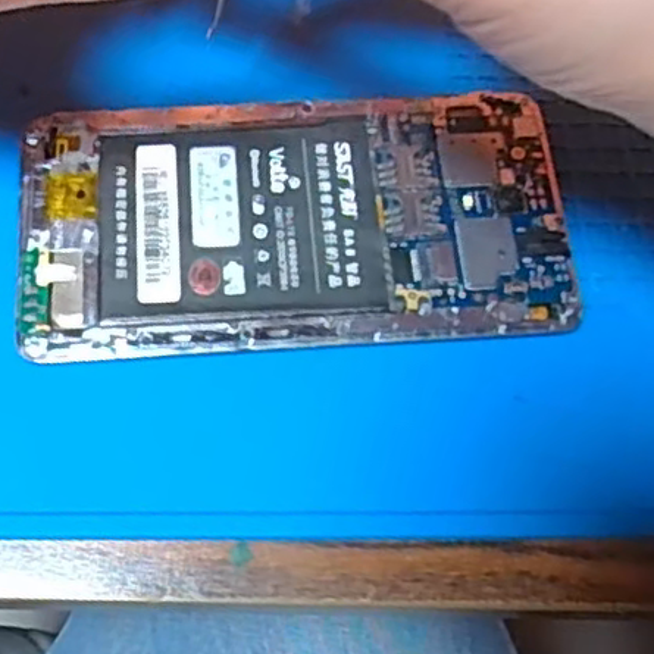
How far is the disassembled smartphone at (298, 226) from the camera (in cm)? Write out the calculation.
Edge pixels: (18, 240), (563, 208)
Actual size parallel to the image plane ≈ 14.4 cm
Size in the image = √((563 - 18)² + (240 - 208)²) = 546 px
Focal length ≈ 890 px
Depth = focal length · actual size / size in the image = 890 · 14.4 / 546 = 23.5 cm
